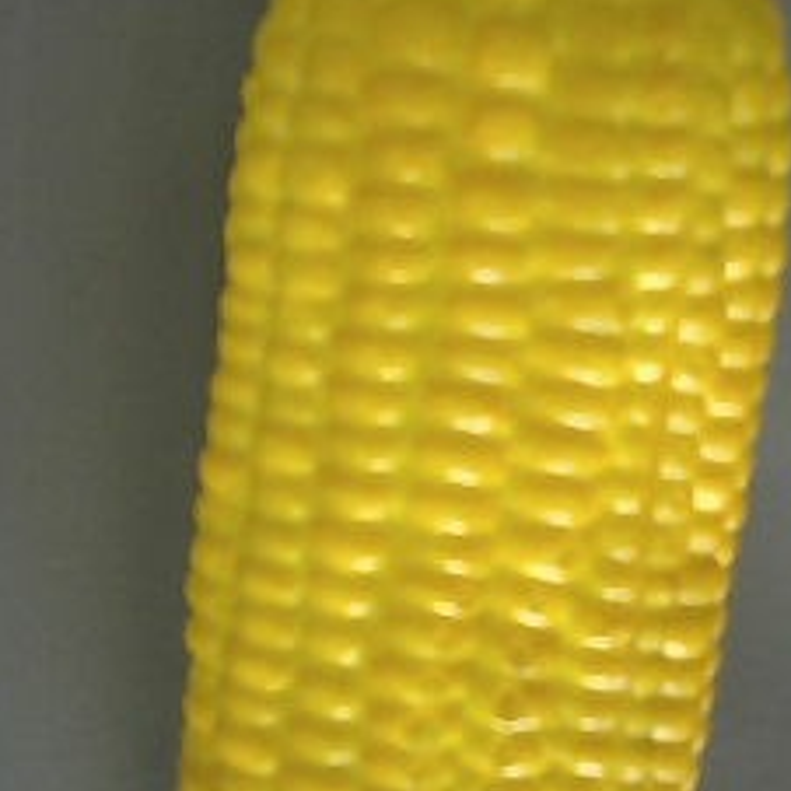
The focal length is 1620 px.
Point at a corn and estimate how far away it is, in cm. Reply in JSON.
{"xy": [516, 166], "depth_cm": 13.0}
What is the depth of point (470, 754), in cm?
13.5
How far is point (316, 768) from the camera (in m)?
0.138
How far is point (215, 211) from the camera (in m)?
0.173
